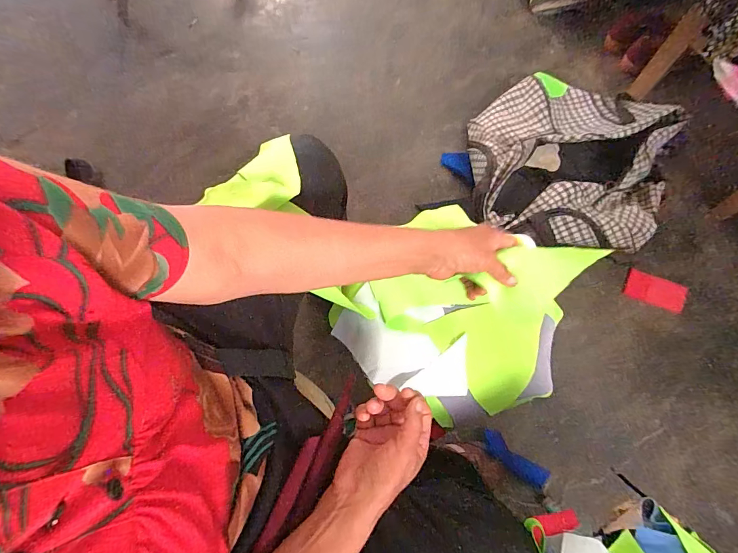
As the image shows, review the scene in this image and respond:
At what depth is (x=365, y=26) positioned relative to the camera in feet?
4.087

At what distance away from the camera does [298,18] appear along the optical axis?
1224mm

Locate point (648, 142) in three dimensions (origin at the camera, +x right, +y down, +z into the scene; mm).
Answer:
(637, -306, 881)

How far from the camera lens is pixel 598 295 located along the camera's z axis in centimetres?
90.2

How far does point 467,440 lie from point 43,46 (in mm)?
1710

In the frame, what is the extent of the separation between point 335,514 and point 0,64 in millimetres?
1691

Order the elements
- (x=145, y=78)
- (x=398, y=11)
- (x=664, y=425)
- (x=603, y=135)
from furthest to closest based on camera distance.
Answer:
(x=398, y=11) → (x=145, y=78) → (x=603, y=135) → (x=664, y=425)

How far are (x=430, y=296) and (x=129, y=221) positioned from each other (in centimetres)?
42.2

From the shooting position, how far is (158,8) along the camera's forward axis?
123.7 centimetres

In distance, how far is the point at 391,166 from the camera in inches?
40.06

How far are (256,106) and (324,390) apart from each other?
883 millimetres

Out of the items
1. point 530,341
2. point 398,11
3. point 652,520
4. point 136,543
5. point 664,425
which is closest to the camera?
point 136,543

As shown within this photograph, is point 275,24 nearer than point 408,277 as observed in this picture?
No

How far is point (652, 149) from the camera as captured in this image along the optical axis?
88.0 centimetres

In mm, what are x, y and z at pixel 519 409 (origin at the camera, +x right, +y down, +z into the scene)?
(318, 282, 818)

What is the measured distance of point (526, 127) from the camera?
98.2 cm

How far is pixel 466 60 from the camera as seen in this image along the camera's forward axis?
45.25 inches

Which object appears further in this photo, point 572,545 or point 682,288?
point 682,288

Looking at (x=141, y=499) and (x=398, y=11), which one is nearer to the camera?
(x=141, y=499)

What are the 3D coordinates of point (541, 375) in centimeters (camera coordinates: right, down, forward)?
(24.2, 13.9, 54.1)

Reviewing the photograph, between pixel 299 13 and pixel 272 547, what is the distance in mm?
1397

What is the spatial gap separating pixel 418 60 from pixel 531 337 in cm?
100.7

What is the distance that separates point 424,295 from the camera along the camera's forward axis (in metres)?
0.588
